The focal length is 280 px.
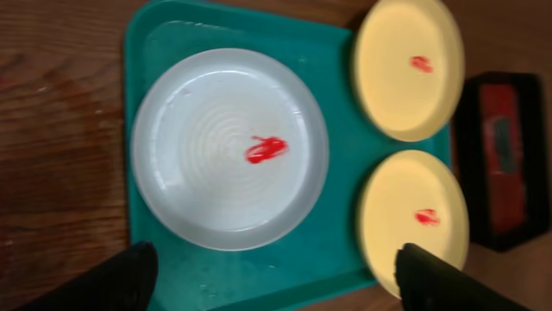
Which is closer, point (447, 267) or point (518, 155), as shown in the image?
point (447, 267)

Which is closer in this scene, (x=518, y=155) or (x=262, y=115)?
(x=262, y=115)

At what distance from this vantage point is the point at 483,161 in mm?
400

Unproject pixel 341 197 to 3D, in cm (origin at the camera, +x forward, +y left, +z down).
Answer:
(33.2, -7.6, 4.8)

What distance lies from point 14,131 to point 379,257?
0.38 meters

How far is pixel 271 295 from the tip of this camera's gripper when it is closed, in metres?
0.23

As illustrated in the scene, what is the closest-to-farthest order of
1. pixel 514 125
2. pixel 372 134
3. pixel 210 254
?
pixel 210 254, pixel 372 134, pixel 514 125

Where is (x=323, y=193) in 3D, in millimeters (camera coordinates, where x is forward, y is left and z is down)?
(321, -52, 43)

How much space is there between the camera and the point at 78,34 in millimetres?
225

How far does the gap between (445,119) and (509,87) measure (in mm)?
220

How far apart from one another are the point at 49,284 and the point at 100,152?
10.7cm

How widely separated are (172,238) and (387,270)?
0.26m

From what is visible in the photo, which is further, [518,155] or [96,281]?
[518,155]

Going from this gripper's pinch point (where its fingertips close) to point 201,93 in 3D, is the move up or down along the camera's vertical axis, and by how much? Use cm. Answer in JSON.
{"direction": "up", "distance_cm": 9.1}

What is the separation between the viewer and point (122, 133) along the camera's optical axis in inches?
9.34

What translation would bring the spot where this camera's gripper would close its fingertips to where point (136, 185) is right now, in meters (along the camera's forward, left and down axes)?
(0.140, 0.117, -0.009)

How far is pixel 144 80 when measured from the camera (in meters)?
0.24

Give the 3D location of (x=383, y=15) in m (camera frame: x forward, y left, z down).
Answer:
(0.331, -0.126, -0.168)

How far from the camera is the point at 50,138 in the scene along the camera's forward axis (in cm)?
21.6

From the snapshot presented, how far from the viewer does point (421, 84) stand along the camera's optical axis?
38.0cm

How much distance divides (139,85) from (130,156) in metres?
0.06

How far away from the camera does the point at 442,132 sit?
403 mm

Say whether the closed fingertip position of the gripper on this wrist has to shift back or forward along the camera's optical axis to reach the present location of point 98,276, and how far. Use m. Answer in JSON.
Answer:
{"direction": "back", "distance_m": 0.028}

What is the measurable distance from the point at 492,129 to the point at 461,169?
8.8cm

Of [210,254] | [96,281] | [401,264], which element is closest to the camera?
[96,281]

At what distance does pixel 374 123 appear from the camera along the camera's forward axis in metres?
0.34

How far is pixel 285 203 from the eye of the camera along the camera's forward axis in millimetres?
293
